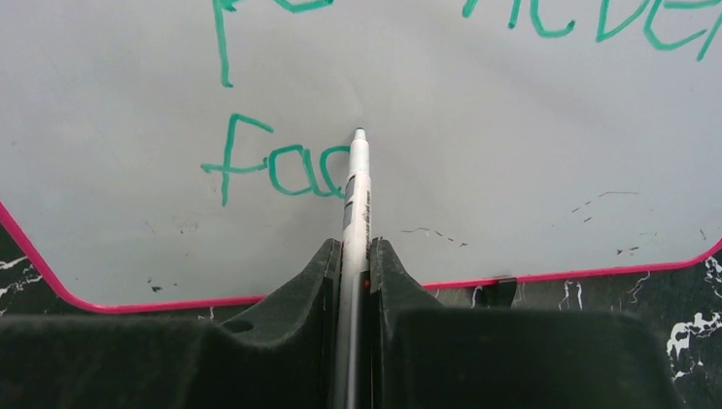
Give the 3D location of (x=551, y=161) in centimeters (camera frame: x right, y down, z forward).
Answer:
(9.8, -2.2, 21.1)

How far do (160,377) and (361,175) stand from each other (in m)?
0.131

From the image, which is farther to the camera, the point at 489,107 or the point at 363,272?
the point at 489,107

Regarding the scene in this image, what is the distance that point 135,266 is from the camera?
0.773ft

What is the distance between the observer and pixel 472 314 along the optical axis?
0.111 ft

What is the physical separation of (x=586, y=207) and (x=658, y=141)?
0.050m

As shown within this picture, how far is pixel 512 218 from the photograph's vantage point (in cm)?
23.6

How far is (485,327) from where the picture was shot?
0.033 metres

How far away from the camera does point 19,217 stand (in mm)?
206

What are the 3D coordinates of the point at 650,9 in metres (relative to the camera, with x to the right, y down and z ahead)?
(0.116, -0.078, 0.161)

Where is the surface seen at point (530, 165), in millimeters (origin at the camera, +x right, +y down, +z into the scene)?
(87, -20, 212)

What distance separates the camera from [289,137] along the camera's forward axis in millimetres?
189

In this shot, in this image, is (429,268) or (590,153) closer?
(590,153)

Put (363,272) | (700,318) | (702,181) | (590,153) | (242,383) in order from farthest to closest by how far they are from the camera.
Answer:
(700,318) → (702,181) → (590,153) → (363,272) → (242,383)

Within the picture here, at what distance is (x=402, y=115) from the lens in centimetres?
18.6

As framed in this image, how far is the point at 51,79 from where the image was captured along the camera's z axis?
163 millimetres

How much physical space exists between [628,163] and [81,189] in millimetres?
272

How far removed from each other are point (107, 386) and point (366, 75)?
0.515ft

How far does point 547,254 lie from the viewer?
0.851 ft

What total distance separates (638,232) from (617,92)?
11.2 centimetres

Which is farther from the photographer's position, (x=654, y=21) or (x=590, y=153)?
(x=590, y=153)

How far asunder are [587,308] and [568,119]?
0.172 m

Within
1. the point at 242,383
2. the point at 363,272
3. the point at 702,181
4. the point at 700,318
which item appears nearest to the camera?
the point at 242,383
